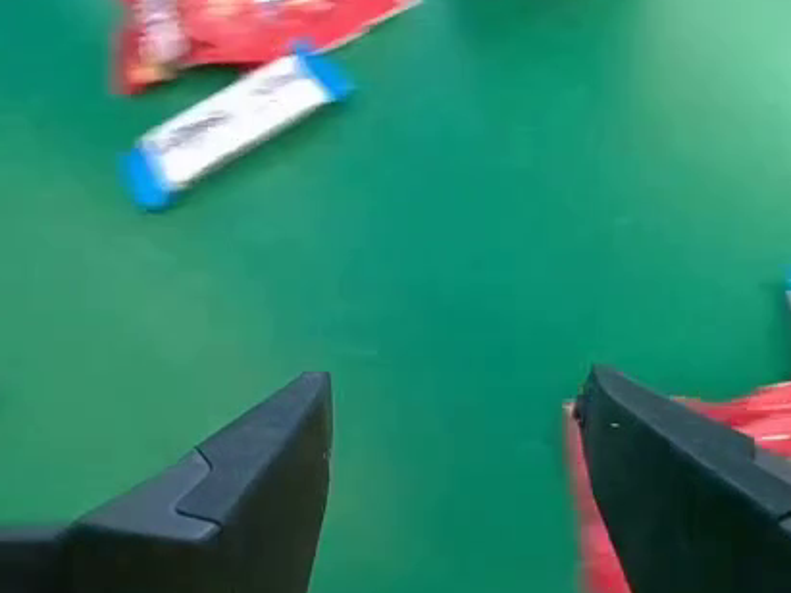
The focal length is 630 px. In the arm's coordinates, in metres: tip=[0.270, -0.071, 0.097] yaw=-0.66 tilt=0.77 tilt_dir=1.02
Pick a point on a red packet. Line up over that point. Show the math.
Red packet: at (788, 414)
Going straight down, the gripper lands at: (472, 473)
Error right in the picture ≈ 0.100 m
Error up in the picture ≈ 0.014 m
Picture right, in the arm's axes = (cos(yaw), sin(yaw)) = (cos(-0.66), sin(-0.66)) = (0.790, -0.613)
Picture up, in the arm's axes = (-sin(yaw), cos(yaw)) = (0.613, 0.790)
Move = error right * picture right + error up * picture up = 0.100 * (0.790, -0.613) + 0.014 * (0.613, 0.790) = (0.088, -0.050) m
Target = tip + move = (0.270, -0.071) + (0.088, -0.050) = (0.358, -0.121) m
Length of the move = sqrt(0.088^2 + (-0.050)^2) = 0.101 m
Already lined up (within 0.02 m)? 0.101 >= 0.02, so no
